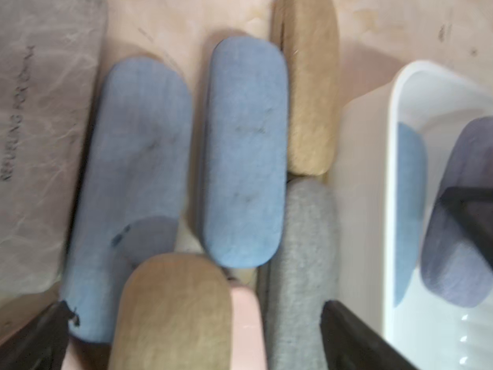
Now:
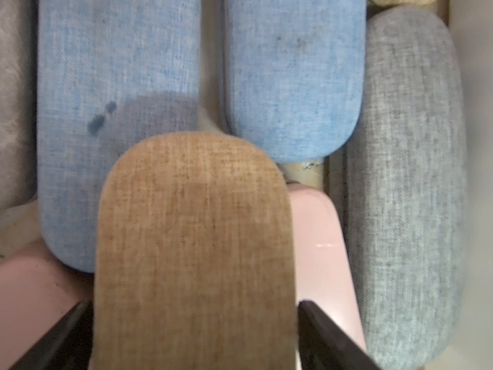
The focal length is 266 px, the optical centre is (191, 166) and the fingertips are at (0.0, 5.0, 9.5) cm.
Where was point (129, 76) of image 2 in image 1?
[141, 208]
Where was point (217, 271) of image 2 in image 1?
[190, 349]
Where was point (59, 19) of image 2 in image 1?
[105, 173]
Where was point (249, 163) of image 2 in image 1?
[214, 281]
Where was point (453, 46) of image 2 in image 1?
[333, 206]
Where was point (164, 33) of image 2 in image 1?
[165, 181]
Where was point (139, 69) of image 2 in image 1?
[147, 204]
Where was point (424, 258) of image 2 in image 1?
[310, 340]
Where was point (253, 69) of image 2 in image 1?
[220, 210]
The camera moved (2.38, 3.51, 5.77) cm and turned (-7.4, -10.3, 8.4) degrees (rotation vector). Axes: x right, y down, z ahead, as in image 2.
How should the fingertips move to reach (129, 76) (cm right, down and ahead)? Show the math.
In image 1: (141, 208)
Lens distortion: small, but non-square pixels can throw off triangulation
Depth: about 9.4 cm
Right of the camera: about -2.2 cm
Down from the camera: about -3.0 cm
From the fingertips = (right, down, depth) - fingertips = (-2.2, -3.0, 9.4) - (0.0, 5.0, 9.5) = (-2.2, -8.0, -0.1) cm
Between the fingers? no
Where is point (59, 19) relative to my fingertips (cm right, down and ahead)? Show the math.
In image 1: (105, 173)
Lens distortion: small
Without the rotation = (105, 173) rotated by (7.4, 10.3, -8.4) degrees = (155, 148)
Shift in y = 148 - 19 = 129 px
Pixels from centre = 148 - 166 = -18 px
Depth = (focal length * move down - pixels from centre * move ahead) / shift = (266 * 3.51 - (-18) * 5.77) / 129 = (933.66 - (-103.86)) / 129 = 1037.52 / 129 = 8.0 cm
Right of the camera: about -4.0 cm
Down from the camera: about -4.2 cm
From the fingertips = (right, down, depth) - fingertips = (-4.0, -4.2, 8.0) - (0.0, 5.0, 9.5) = (-4.0, -9.2, -1.5) cm
Between the fingers? no
